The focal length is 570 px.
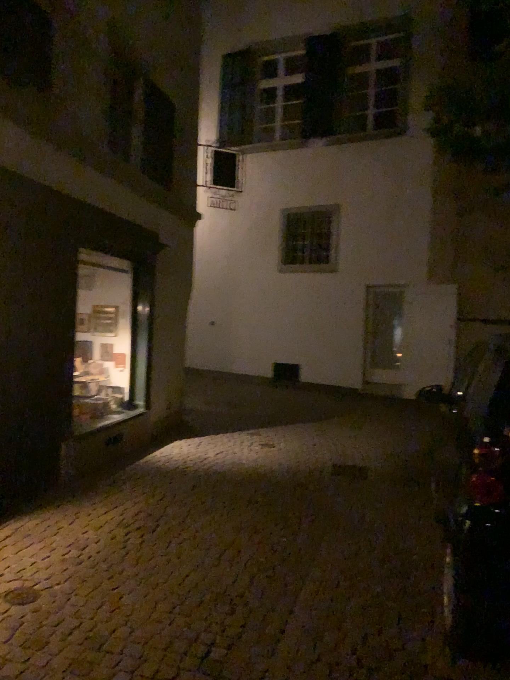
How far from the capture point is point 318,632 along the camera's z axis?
283 centimetres

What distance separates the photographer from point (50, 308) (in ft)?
14.9

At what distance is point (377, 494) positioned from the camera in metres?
4.91

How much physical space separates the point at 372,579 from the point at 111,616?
1.55 m

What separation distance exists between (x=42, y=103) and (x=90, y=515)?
301cm

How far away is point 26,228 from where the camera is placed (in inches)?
159

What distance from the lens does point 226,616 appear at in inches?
115

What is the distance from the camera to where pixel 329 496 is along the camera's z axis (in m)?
4.85

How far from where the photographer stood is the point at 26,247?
4078 millimetres

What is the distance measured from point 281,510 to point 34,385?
2149 mm

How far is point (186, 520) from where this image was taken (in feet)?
13.7

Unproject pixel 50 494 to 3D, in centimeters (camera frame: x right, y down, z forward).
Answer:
(-159, 126, 442)

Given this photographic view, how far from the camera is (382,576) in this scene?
3.46 meters

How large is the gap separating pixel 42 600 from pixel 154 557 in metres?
0.76

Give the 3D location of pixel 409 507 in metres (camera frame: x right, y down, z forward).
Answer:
(1.26, 1.42, 4.62)

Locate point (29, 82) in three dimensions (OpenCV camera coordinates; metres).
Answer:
(-1.61, -1.79, 4.06)
